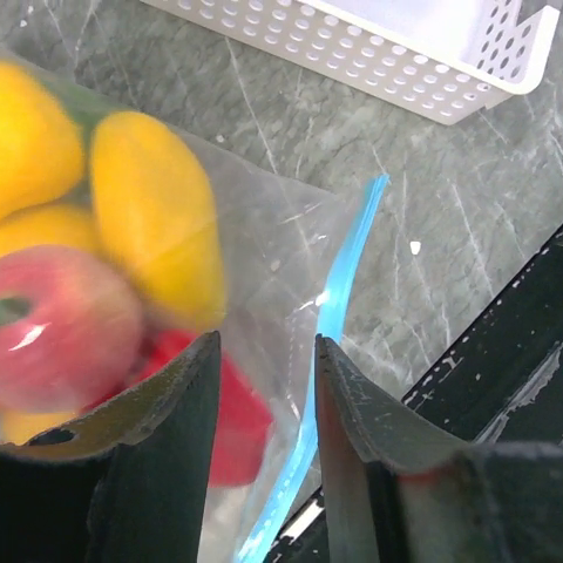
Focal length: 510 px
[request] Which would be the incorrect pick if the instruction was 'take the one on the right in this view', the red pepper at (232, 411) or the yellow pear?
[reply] the yellow pear
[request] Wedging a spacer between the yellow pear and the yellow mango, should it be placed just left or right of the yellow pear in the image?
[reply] right
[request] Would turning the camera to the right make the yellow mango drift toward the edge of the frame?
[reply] yes
